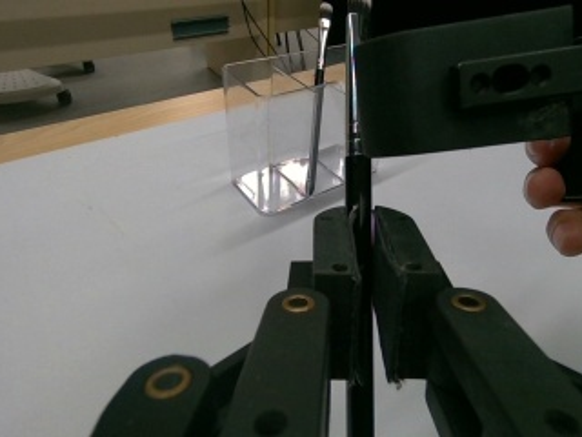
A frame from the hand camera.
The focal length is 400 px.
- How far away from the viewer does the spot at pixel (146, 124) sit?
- The depth is 45.3 cm.
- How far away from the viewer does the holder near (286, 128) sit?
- The depth is 27.6 cm.
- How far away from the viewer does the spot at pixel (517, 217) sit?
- The depth is 32.8 cm.
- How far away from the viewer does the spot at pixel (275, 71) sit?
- The depth is 31.4 cm.
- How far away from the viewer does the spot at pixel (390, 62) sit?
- The depth is 7.3 cm.
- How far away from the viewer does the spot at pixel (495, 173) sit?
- The depth is 37.8 cm.
